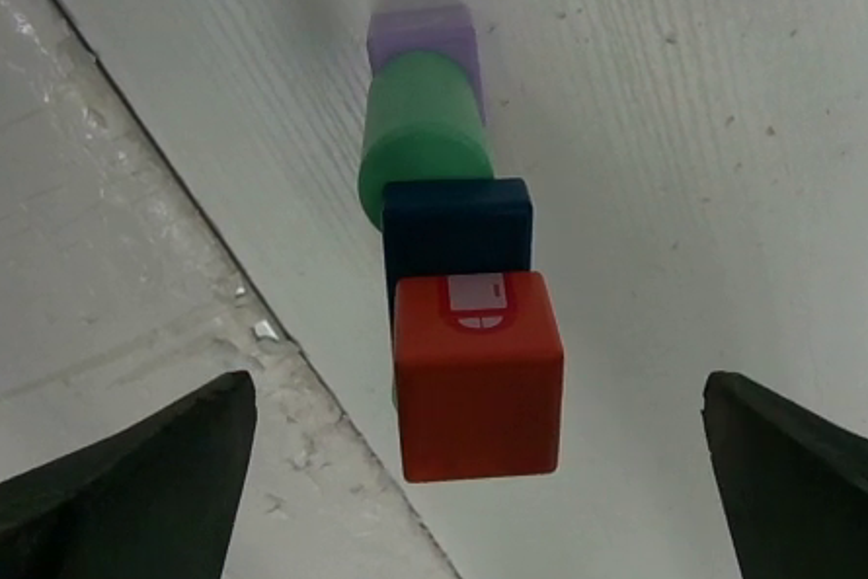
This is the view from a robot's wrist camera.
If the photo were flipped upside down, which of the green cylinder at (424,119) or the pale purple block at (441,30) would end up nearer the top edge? The green cylinder
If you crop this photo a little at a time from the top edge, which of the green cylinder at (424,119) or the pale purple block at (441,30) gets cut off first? The pale purple block
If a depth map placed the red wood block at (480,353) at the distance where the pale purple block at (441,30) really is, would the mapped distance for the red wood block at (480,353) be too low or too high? Too high
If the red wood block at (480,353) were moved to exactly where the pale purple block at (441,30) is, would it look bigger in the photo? No
